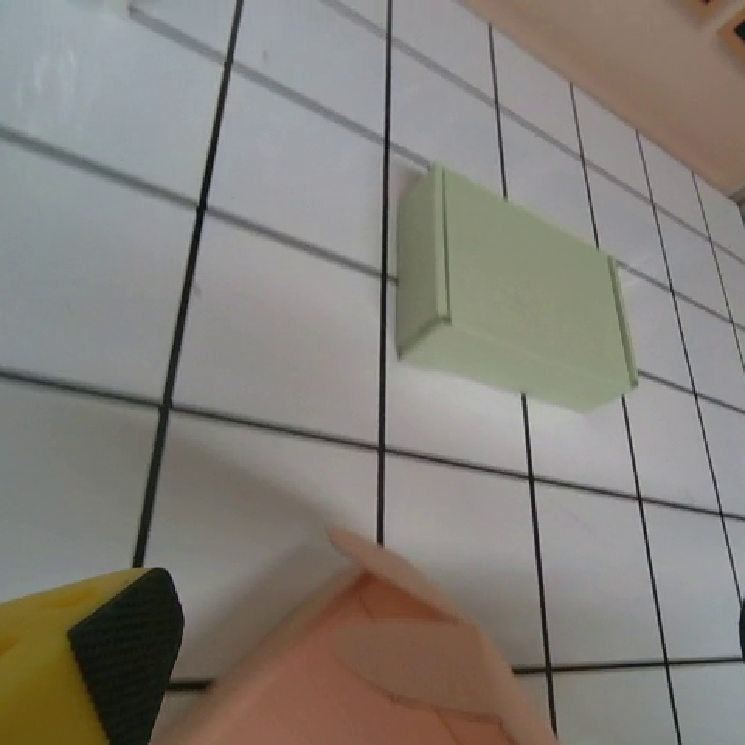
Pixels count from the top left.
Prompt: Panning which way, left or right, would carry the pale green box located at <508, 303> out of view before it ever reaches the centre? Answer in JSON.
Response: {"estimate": "left"}

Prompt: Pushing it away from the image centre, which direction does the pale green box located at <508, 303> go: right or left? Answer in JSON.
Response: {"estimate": "right"}

